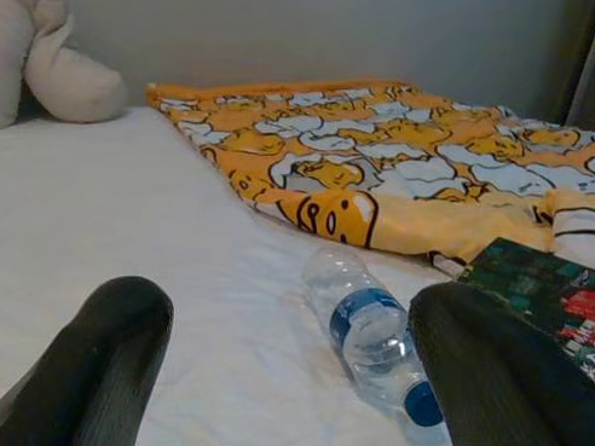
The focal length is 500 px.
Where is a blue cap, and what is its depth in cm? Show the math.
Location: (421, 404)
Opposite edges: (413, 386), (429, 426)
Apparent size = √((429 − 413)² + (426 − 386)²) = 43 px
Real size ≈ 3.0 cm
Depth = focal length × real size / apparent size = 500 × 3.0 / 43 = 34.9 cm
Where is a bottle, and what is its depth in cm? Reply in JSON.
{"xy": [364, 319], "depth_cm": 38.5}
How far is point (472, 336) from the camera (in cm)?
8.4
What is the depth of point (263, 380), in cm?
39.7
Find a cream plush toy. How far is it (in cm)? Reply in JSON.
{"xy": [7, 29], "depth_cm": 97.6}
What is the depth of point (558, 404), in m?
0.064
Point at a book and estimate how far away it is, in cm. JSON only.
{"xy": [582, 306], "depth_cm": 43.3}
